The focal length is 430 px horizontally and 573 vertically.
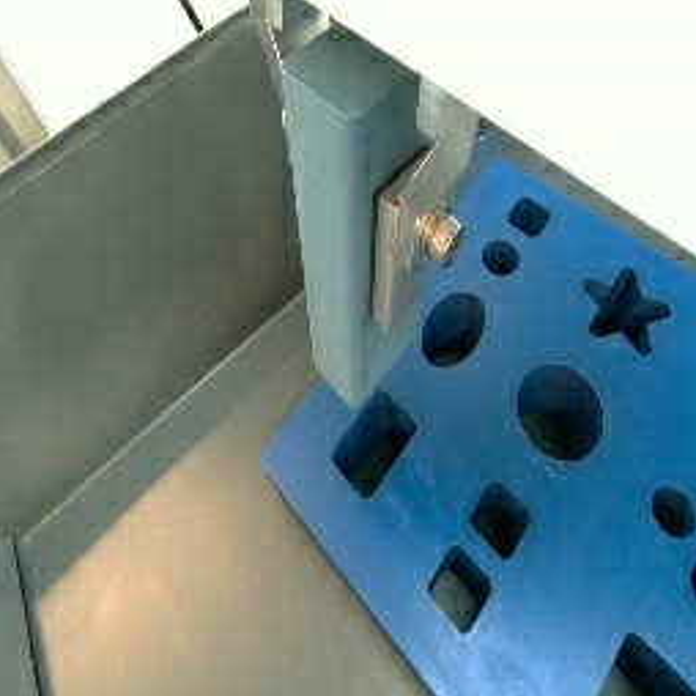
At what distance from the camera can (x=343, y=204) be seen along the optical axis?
0.106 metres

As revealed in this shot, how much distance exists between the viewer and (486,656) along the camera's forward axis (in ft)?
0.617

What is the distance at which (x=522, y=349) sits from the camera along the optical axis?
245 mm

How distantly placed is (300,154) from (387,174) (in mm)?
23

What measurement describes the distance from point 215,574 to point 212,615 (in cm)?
1.8

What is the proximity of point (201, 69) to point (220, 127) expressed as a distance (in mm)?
26

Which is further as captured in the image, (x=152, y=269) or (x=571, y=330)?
(x=152, y=269)

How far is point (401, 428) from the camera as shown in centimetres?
25.8

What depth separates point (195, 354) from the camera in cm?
31.2

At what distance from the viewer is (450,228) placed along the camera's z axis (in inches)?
4.11

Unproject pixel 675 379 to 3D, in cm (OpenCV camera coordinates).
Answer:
(17.3, 1.2, 22.7)

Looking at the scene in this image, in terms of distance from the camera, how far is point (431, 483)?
221 millimetres

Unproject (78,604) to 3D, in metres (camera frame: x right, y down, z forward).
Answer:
(-0.172, 0.123, 0.267)

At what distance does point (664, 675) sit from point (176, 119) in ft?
1.055

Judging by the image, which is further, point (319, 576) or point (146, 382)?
point (146, 382)

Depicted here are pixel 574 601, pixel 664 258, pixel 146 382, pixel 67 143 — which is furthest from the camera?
pixel 146 382

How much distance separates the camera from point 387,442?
278mm

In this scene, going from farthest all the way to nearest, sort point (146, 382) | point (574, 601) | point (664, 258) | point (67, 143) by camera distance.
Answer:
point (146, 382), point (664, 258), point (67, 143), point (574, 601)

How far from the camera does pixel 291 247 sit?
1.069 feet

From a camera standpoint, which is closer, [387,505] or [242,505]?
[387,505]

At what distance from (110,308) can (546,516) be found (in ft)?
0.875

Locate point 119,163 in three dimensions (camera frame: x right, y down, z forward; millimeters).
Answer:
(-132, -80, 242)

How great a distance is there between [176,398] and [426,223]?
26.1 cm
